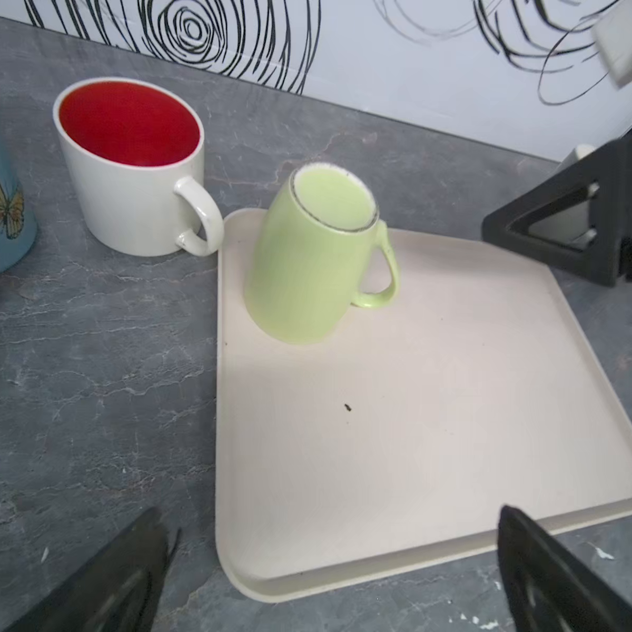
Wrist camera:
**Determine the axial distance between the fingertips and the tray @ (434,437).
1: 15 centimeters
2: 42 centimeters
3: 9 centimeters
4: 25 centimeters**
1: 15 centimeters

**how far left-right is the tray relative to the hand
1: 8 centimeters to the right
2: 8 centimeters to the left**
1: 8 centimeters to the right

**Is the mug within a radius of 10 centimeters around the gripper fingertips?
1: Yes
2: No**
2: No

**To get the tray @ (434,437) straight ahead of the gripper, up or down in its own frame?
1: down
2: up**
1: down

